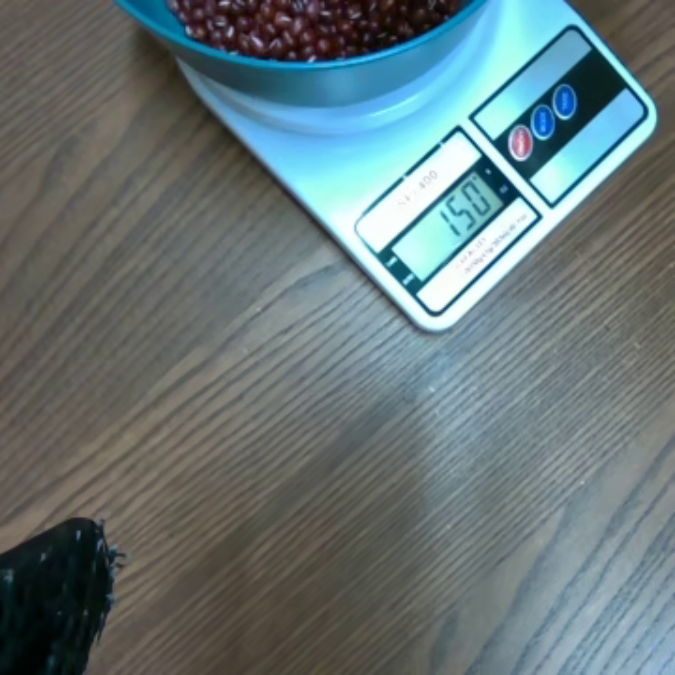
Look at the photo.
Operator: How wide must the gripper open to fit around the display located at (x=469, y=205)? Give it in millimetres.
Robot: It measures about 21 mm.
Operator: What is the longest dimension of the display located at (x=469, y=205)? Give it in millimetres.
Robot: 50 mm or so.
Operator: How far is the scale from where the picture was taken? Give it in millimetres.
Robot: Its depth is about 268 mm.
